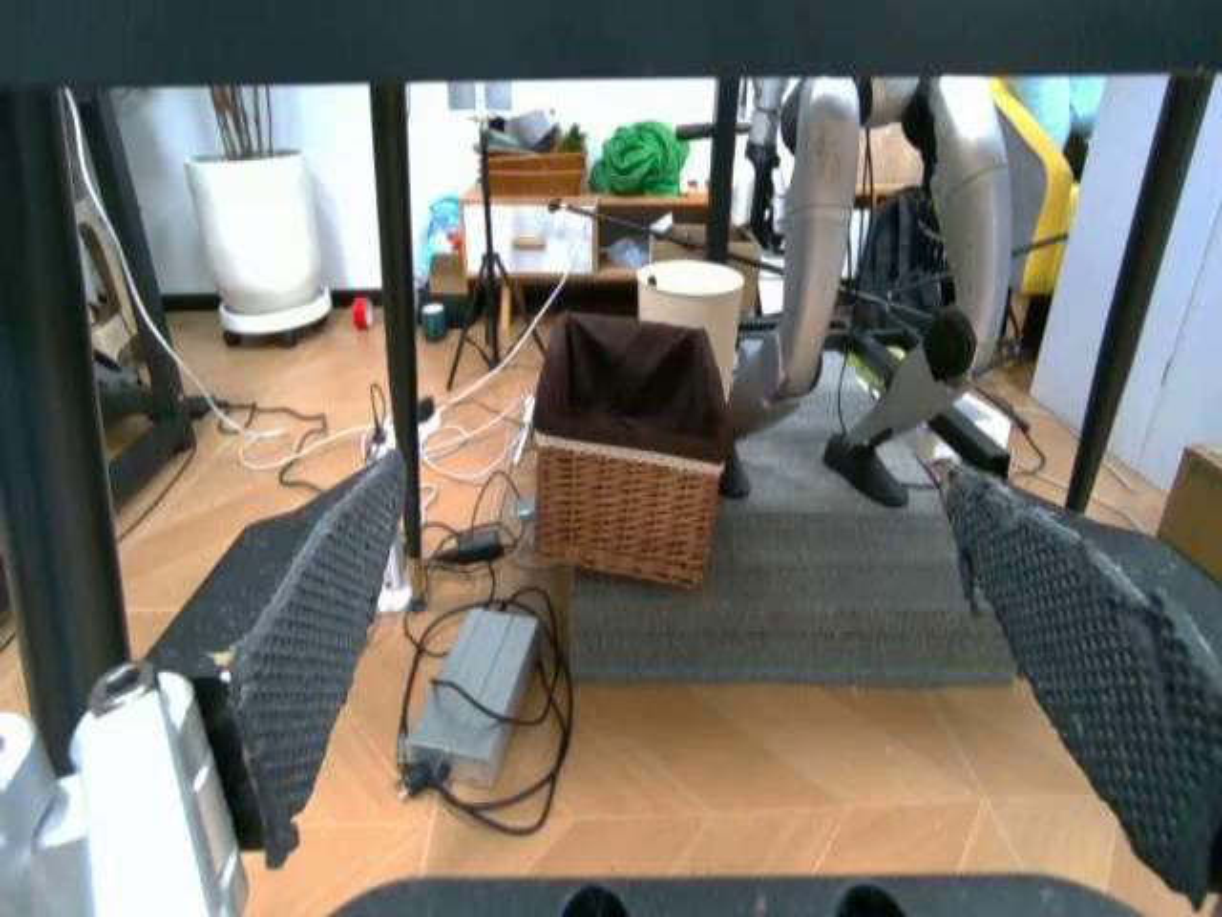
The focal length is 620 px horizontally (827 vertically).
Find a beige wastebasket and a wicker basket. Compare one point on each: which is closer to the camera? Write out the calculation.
Beige wastebasket: pixel (688, 295), depth ≈ 130.3 cm
Wicker basket: pixel (631, 461), depth ≈ 96.3 cm
Compare the depths: 96.3 < 130.3
Closer to the camera: wicker basket
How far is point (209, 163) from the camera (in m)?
1.982
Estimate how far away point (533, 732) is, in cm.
96.2
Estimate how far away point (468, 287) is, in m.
2.323
